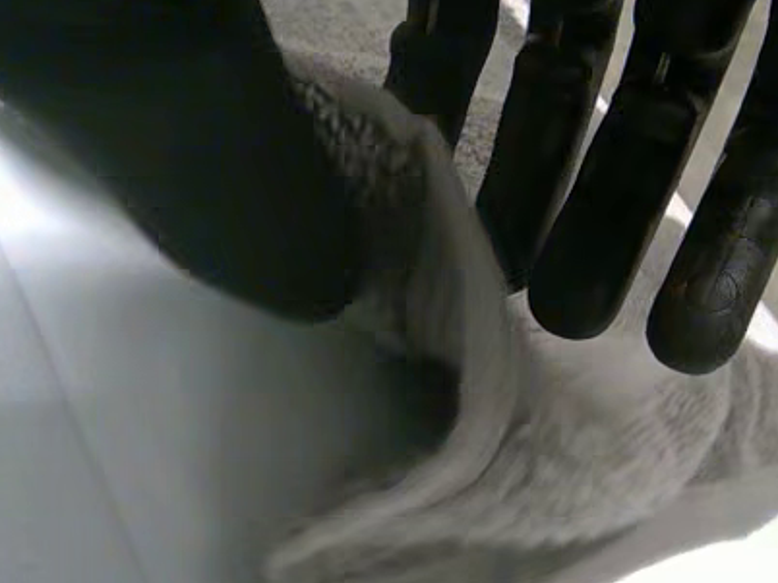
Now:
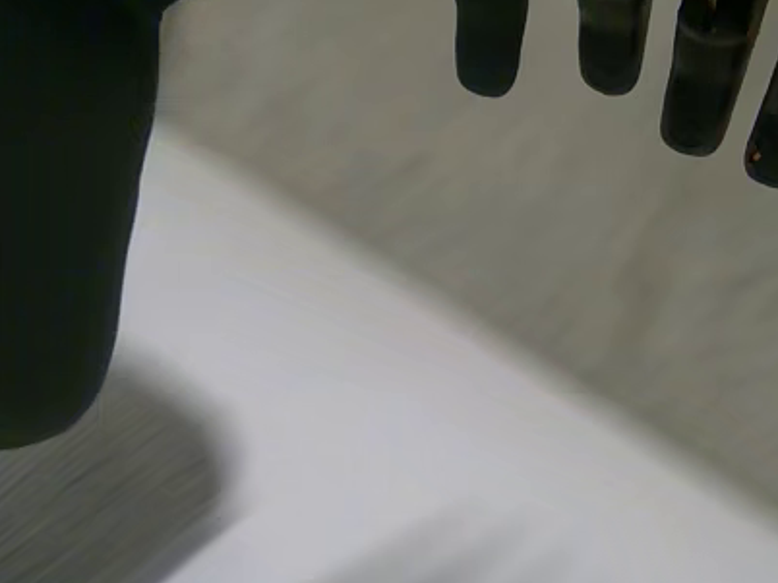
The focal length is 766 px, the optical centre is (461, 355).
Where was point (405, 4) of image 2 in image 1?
out of view
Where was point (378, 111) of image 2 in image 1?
out of view
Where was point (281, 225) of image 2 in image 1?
out of view
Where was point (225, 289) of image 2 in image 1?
out of view
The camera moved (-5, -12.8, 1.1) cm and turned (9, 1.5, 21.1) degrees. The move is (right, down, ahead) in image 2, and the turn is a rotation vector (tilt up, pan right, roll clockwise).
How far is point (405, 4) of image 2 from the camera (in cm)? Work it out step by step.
Same point in image 1: out of view, so can't triangulate
Depth ~ 69.5 cm
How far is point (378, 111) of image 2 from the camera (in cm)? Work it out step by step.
Same point in image 1: out of view, so can't triangulate
Depth ~ 72.5 cm
